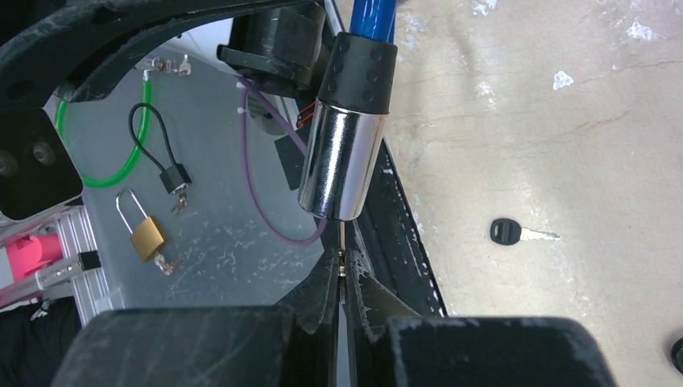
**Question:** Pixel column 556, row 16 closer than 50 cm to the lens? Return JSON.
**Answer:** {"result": true}

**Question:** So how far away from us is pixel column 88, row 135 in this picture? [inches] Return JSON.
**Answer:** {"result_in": 21.9}

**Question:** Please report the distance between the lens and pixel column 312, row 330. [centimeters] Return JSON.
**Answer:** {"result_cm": 4.1}

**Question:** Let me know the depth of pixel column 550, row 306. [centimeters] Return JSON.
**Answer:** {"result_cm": 34.2}

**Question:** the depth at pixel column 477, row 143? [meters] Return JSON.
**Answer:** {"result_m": 0.359}

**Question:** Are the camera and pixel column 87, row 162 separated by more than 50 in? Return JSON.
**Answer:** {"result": false}

